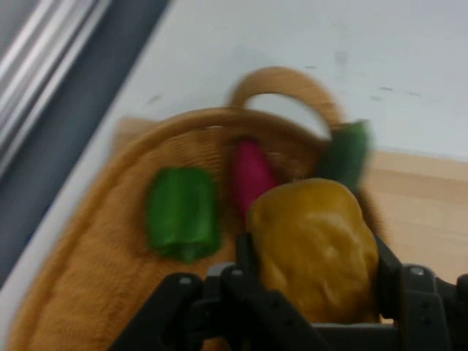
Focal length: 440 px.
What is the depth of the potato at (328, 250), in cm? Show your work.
Actual span ≈ 4.4 cm
Edge pixels: (255, 250), (377, 250)
Span in pixels = 377 - 255 = 122 px
Depth = focal length × actual span / span in pixels = 440 × 4.4 / 122 = 15.9 cm
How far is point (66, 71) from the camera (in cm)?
57.3
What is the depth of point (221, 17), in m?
0.53
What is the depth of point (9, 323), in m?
0.45
